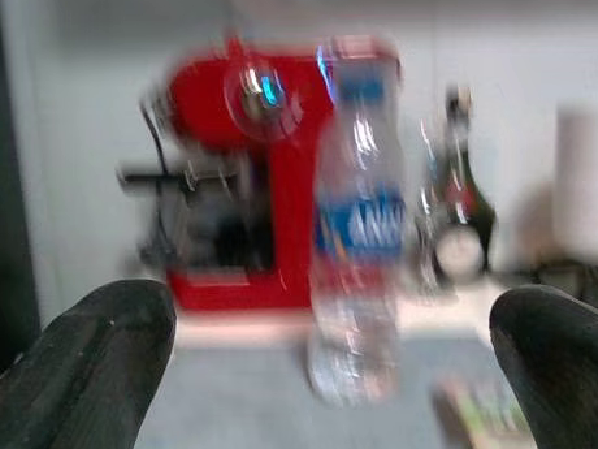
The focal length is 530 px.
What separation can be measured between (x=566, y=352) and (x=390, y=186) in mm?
254

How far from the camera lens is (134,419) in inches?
3.19

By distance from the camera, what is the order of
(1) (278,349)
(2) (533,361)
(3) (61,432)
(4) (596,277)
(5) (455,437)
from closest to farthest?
(3) (61,432), (2) (533,361), (5) (455,437), (1) (278,349), (4) (596,277)

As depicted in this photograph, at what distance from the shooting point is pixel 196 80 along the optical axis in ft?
1.667

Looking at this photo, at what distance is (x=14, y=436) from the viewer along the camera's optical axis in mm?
55

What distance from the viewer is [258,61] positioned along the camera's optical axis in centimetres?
50.4

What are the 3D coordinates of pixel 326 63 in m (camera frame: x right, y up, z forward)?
(0.026, 0.153, 0.513)

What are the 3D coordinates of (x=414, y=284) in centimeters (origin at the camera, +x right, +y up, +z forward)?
(13.5, -7.1, 62.9)

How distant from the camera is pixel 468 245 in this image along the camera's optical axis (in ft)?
2.121

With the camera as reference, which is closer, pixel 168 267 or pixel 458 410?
pixel 458 410

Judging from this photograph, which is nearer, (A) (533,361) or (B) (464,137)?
(A) (533,361)

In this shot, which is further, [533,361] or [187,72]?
[187,72]

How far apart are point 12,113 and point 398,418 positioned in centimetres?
62.9

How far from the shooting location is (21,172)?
70.4cm

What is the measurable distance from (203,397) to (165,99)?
0.304m

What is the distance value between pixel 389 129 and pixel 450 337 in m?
0.218

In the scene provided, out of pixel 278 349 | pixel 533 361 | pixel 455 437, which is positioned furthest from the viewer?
pixel 278 349

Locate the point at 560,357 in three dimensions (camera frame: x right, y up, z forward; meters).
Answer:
(0.038, -0.019, 0.077)

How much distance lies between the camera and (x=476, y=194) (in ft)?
2.136

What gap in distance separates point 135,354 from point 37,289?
0.728 metres

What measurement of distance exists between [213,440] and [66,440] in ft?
0.879

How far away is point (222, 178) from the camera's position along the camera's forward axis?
0.599 m

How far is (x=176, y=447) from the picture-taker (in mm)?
299
